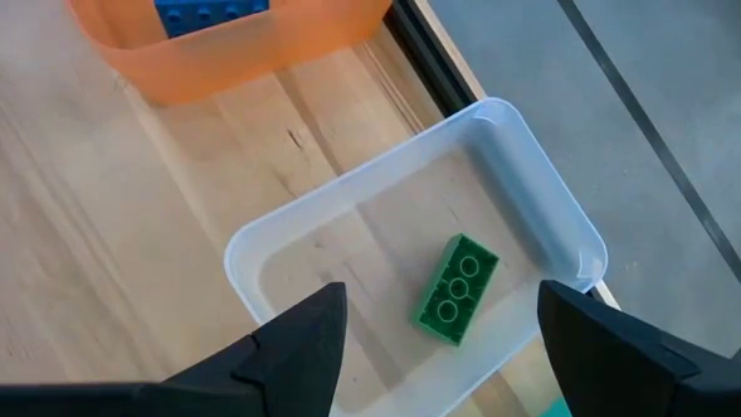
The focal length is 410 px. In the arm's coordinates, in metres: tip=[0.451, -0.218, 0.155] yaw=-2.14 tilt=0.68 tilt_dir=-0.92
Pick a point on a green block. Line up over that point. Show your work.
Green block: pixel (454, 289)
Where the gripper would land: (356, 323)
Gap right in the picture ~ 0.060 m
Gap up in the picture ~ 0.022 m
Picture right, in the arm's axes = (cos(yaw), sin(yaw)) = (cos(-2.14), sin(-2.14)) = (-0.539, -0.842)
Picture up, in the arm's axes = (-sin(yaw), cos(yaw)) = (0.842, -0.539)
Move = gap right * picture right + gap up * picture up = 0.060 * (-0.539, -0.842) + 0.022 * (0.842, -0.539) = (-0.014, -0.062) m
Goal = tip + move = (0.451, -0.218) + (-0.014, -0.062) = (0.437, -0.280) m
Length of the move = sqrt((-0.014)**2 + (-0.062)**2) = 0.064 m
Lined up before the move (within 0.02 m)? 0.064 >= 0.02, so no
